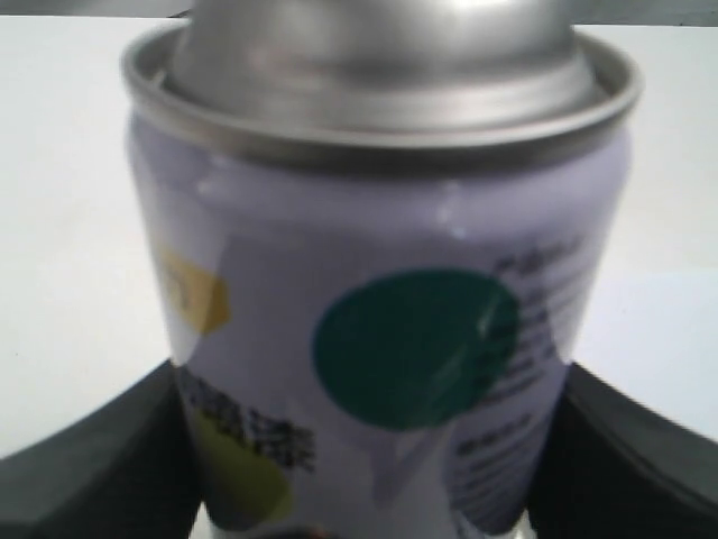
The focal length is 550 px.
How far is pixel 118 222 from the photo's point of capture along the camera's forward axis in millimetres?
243

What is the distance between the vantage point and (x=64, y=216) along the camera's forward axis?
24.3cm

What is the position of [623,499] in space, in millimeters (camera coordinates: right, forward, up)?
(35, 72, -33)

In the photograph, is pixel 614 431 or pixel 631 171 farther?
pixel 631 171

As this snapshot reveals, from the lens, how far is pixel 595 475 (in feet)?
0.255

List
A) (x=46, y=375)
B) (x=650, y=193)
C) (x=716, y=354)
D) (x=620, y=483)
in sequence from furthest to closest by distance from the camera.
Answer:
(x=650, y=193) → (x=716, y=354) → (x=46, y=375) → (x=620, y=483)

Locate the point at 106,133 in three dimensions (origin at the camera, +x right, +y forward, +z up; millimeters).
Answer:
(-131, 291, 58)

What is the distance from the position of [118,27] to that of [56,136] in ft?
0.440

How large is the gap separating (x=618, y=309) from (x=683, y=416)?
0.161 feet

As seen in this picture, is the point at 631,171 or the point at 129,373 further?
the point at 631,171

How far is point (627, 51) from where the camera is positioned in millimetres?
440

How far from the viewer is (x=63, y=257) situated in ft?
0.740

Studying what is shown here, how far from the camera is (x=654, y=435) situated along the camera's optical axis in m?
0.075

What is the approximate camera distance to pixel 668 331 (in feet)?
0.743

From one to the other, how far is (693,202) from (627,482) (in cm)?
27.4

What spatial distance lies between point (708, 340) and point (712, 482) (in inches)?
7.48

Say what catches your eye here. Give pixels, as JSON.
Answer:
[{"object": "label", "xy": [415, 349]}]

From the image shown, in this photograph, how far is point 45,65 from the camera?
13.20 inches
